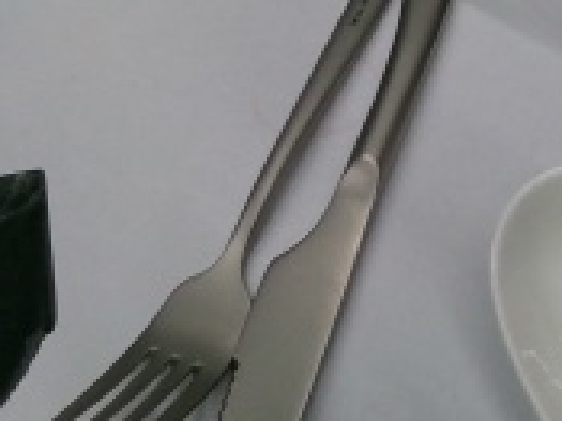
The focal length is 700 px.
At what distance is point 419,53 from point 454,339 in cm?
9.1

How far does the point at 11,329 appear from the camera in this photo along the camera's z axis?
3.07 inches

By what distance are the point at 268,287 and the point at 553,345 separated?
0.065 metres

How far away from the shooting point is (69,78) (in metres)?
0.233

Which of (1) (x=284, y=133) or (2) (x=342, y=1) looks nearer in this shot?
(1) (x=284, y=133)

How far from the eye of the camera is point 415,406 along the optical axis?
149 millimetres

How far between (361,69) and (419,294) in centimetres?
8.0

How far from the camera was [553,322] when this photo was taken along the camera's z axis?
146 millimetres

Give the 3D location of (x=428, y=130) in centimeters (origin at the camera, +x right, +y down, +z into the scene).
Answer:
(4.2, -2.3, 19.3)

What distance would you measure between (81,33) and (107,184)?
75 mm

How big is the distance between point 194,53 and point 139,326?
0.325 feet

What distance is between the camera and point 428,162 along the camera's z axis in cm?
18.7

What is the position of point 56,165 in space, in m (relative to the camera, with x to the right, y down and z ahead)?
(-0.066, -0.014, 0.210)

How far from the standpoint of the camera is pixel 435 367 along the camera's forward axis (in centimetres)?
15.3

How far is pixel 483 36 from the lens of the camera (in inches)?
8.36

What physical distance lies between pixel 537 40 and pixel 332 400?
12.7 centimetres

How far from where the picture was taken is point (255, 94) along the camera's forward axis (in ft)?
0.699

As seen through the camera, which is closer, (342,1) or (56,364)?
(56,364)

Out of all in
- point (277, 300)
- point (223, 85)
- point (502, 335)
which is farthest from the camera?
point (223, 85)

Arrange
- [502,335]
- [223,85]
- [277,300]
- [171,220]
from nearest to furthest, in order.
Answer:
[502,335] → [277,300] → [171,220] → [223,85]

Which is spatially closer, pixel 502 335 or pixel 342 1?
pixel 502 335

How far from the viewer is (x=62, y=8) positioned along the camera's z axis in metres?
0.258

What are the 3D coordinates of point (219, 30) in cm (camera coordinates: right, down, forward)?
(-2.1, -6.2, 23.5)
